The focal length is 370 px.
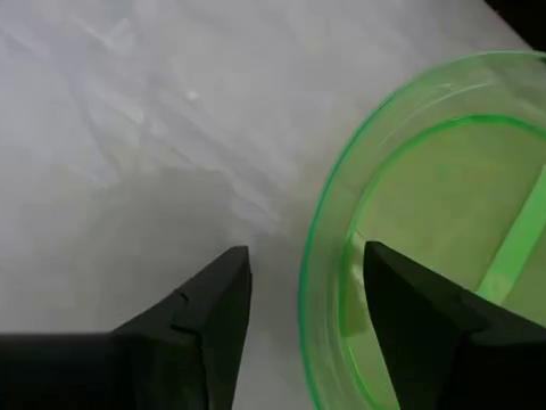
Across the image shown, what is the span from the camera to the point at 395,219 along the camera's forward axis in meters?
0.12

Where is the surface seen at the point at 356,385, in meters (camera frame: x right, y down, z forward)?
(0.026, 0.056, 0.115)

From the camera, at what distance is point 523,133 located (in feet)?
0.44

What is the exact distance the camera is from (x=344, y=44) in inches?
4.51

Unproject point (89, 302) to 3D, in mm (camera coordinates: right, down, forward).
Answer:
(-48, 25, 95)

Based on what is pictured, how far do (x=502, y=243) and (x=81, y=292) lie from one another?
135 millimetres

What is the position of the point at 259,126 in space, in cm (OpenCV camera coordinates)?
(-0.4, -2.3, 10.7)

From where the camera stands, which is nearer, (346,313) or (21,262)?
(21,262)

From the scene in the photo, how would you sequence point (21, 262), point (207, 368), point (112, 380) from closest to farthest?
point (112, 380), point (207, 368), point (21, 262)

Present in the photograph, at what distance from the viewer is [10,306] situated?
0.296 ft

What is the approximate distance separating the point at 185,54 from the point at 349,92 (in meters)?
0.05

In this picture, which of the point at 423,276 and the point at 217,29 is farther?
the point at 217,29

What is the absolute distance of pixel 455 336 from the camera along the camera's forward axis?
62mm

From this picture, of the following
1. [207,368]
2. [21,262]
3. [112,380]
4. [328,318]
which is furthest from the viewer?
[328,318]

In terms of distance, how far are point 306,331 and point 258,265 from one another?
2.6cm

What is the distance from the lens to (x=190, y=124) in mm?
103

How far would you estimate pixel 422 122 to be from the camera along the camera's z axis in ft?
0.41

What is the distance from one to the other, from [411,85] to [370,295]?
0.07 metres

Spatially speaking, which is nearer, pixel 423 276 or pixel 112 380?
pixel 112 380

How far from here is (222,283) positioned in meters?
0.08

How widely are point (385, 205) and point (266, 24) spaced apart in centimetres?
6.7

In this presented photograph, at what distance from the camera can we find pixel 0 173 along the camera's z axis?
0.09m

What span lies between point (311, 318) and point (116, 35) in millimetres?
98
